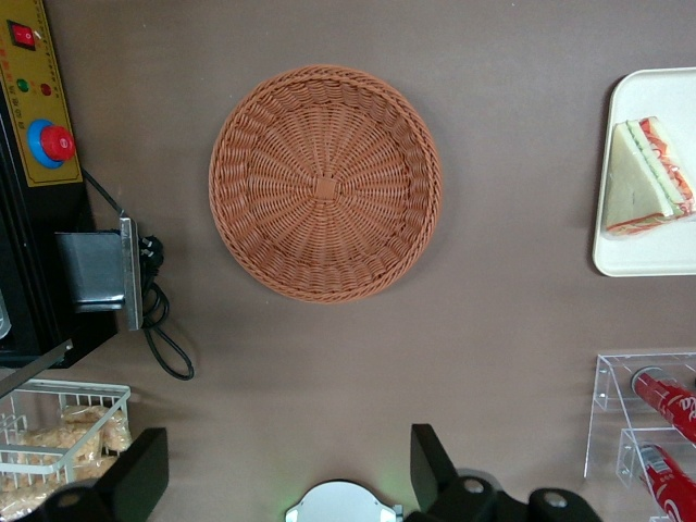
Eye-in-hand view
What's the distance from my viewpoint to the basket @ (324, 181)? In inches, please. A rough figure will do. 22 inches.
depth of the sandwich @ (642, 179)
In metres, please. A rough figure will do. 0.50 metres from the camera.
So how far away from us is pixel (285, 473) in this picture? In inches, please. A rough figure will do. Maybe 28 inches.
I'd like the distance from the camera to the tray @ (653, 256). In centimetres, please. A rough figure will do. Around 58 centimetres.
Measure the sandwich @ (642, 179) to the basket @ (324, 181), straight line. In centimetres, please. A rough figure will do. Roughly 39 centimetres.
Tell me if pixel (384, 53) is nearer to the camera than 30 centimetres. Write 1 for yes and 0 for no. 0
